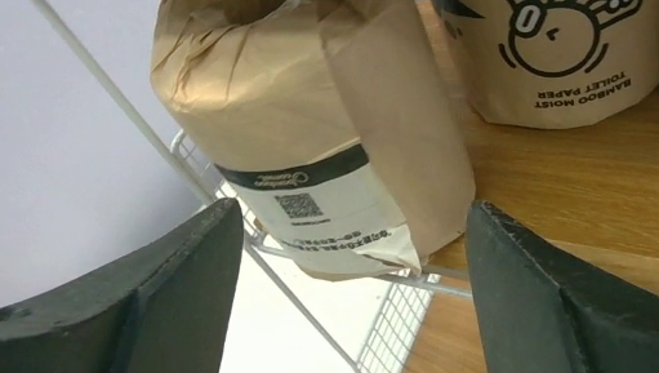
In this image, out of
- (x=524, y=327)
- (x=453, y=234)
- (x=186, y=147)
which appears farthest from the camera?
(x=186, y=147)

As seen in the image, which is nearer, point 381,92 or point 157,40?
point 381,92

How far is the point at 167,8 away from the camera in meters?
0.212

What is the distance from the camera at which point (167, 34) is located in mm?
206

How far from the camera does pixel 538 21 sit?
20.5 cm

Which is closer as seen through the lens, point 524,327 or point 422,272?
point 524,327

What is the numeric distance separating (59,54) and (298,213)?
0.495m

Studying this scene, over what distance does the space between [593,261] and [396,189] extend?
80mm

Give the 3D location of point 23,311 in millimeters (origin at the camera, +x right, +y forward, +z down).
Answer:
(-41, 80, 17)

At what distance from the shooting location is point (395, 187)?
0.662 feet

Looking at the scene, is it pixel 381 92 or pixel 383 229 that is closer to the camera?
pixel 381 92

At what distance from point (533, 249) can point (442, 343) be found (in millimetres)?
384

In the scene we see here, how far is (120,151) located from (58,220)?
0.330ft

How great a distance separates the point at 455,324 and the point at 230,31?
360mm

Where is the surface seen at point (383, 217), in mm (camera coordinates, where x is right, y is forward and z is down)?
(21, 209, 11)

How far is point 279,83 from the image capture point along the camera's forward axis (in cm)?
16.7

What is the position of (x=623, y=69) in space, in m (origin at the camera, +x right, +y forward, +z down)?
(0.121, 0.219, -0.048)

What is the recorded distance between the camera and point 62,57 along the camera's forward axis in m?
0.599

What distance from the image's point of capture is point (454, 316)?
47.7cm

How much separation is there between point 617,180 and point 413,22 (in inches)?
4.33

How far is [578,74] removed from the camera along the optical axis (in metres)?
0.218

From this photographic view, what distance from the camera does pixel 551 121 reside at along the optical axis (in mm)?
242

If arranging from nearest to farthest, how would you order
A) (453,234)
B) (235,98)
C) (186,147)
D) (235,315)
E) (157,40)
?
(235,98), (157,40), (453,234), (186,147), (235,315)
